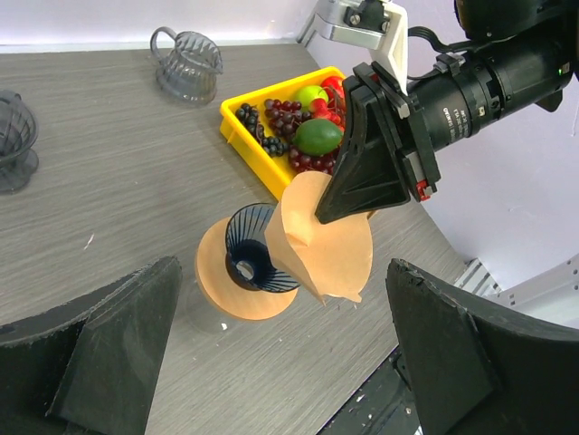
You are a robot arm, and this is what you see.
point [317, 362] z distance from camera (centimetres) = 53.0
point [535, 43] z distance from camera (centimetres) = 23.5
point [273, 290] distance from viewpoint (centimetres) = 36.3
